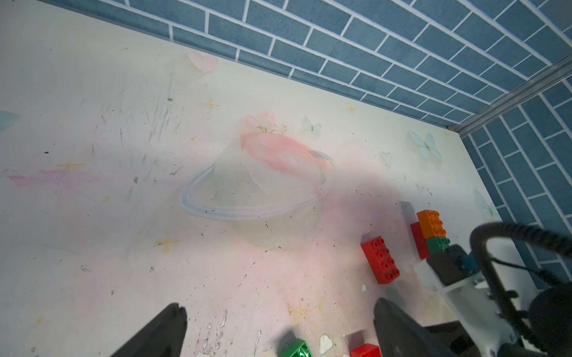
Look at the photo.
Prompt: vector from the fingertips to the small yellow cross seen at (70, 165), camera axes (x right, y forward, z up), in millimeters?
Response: (-237, 132, 78)

